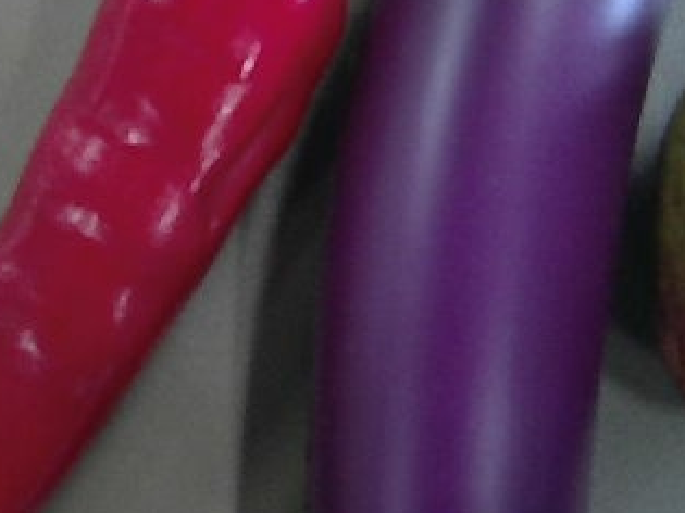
depth of the spot at <486, 359>	13.7 cm
farther target (the spot at <159, 396>, the spot at <540, 18>)	the spot at <159, 396>
closest between the spot at <453, 261> and the spot at <342, 57>	the spot at <453, 261>
